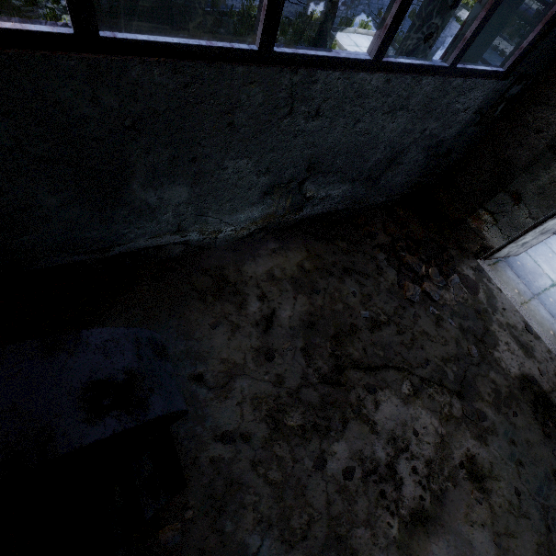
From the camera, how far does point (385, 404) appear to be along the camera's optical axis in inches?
161

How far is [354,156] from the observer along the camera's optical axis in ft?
13.9

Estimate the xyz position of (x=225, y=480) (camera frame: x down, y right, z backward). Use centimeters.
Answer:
(218, -56, -316)

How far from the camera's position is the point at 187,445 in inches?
127

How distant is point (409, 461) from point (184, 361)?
317 cm

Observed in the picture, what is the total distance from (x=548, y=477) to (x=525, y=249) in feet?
14.7

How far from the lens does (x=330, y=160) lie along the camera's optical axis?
406 centimetres

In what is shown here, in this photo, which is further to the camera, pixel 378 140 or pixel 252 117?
pixel 378 140

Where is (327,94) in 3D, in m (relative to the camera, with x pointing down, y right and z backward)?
(-1.92, 0.52, -3.08)

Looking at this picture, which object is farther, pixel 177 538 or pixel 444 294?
pixel 444 294

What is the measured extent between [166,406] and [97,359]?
543 mm

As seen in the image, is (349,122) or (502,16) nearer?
(349,122)

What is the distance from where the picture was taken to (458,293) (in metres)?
5.61

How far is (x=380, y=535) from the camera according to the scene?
130 inches

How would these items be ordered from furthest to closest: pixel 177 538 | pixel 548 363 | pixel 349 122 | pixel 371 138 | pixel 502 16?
pixel 548 363 → pixel 502 16 → pixel 371 138 → pixel 349 122 → pixel 177 538

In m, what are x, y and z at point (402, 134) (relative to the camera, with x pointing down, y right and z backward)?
(-2.09, 1.81, -4.31)

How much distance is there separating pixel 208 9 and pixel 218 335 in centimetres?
974

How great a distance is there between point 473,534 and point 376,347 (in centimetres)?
244

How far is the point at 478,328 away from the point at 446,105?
376 centimetres

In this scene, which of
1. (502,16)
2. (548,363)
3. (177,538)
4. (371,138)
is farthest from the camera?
(548,363)

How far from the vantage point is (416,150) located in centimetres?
488

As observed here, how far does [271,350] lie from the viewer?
13.1 ft

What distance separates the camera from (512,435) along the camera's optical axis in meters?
4.42
